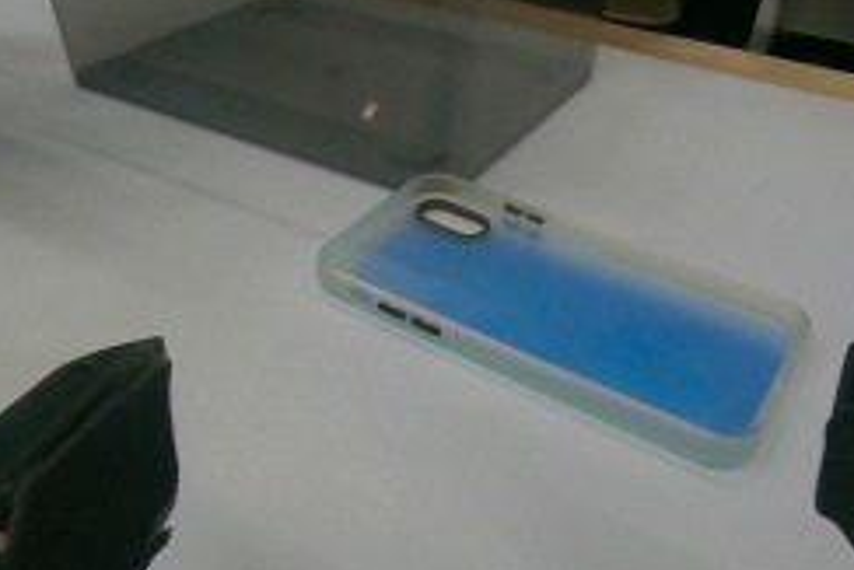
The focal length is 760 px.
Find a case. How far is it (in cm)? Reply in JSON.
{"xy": [659, 347], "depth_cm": 23.2}
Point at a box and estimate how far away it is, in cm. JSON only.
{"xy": [313, 33], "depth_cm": 28.0}
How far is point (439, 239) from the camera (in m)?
0.28
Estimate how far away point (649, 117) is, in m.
0.36
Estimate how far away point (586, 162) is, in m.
0.32
